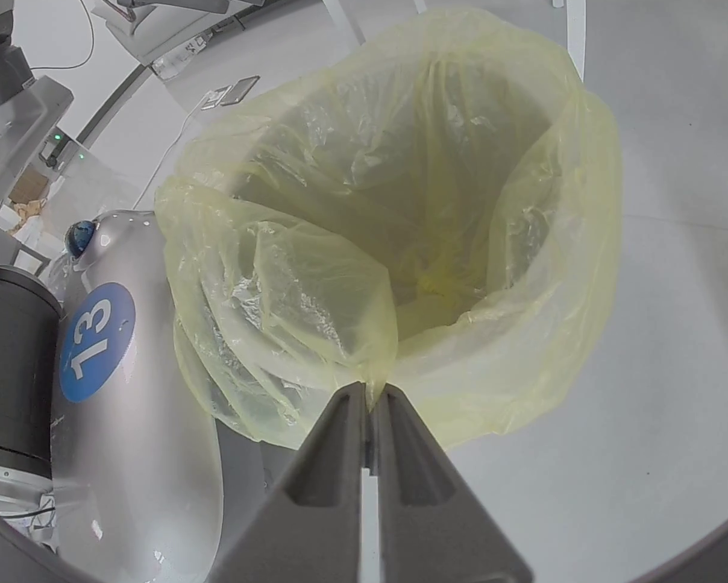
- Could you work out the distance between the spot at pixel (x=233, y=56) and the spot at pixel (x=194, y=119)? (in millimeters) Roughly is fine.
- 523 mm.
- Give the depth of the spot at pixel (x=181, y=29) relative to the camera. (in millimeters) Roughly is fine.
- 1336 mm.
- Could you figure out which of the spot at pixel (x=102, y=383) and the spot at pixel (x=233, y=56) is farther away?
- The spot at pixel (x=233, y=56).
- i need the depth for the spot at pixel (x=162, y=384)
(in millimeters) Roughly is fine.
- 182 mm.
